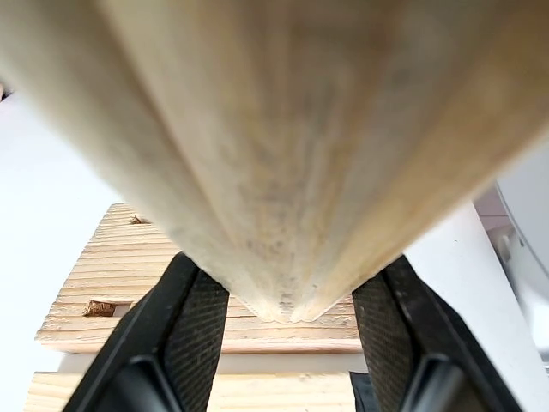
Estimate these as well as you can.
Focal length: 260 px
| camera range to pixel [205, 221] | 2.0 in. |
| pixel [133, 243] or pixel [282, 341] in front | Pixel [282, 341]. |
| pixel [166, 292] observed depth | 2.4 in. |
